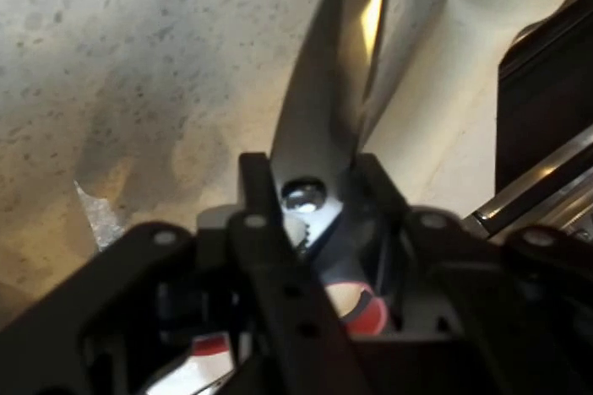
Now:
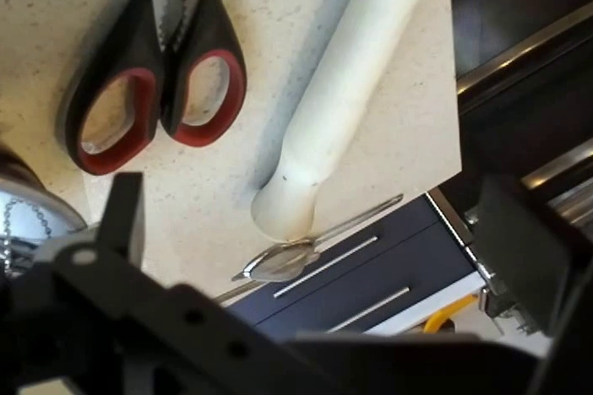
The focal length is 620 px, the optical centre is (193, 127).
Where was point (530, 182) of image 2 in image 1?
[540, 171]
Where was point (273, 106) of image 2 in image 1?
hidden
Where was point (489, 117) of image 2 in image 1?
hidden
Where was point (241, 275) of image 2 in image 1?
hidden
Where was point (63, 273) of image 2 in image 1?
on the gripper
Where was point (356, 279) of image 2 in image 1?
hidden
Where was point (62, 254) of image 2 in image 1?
on the gripper
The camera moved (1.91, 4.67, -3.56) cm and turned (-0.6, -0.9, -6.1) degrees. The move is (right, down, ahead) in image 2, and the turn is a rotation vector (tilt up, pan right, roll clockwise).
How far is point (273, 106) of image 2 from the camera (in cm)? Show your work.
In image 1: hidden, so can't triangulate
Depth ≈ 36.2 cm
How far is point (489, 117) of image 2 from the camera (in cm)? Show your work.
In image 1: hidden, so can't triangulate
Depth ≈ 170.8 cm
